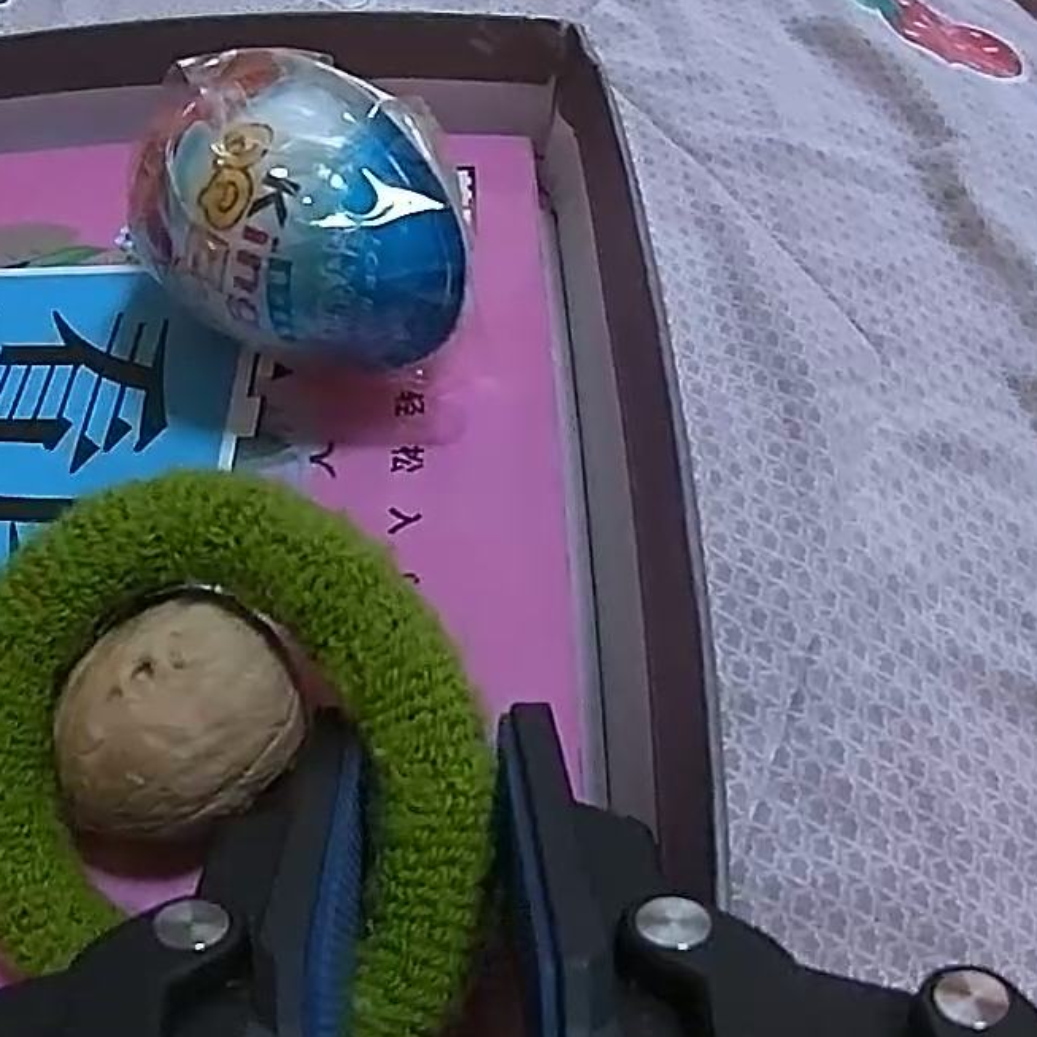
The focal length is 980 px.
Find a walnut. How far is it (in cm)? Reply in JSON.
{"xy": [178, 726], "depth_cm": 11.1}
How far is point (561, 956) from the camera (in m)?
0.075
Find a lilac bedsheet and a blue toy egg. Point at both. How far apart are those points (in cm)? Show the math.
Lilac bedsheet: at (1006, 361), depth ≈ 18.6 cm
Blue toy egg: at (307, 218), depth ≈ 14.5 cm
Offset in the image plane ≈ 14.4 cm
Depth offset = 18.6 - 14.5 = 4.1 cm
Distance = √(offset in the image plane² + depth offset²) = √(14.4² + 4.1²) = 15.0 cm
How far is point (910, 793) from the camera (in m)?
0.130
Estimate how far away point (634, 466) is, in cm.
15.0
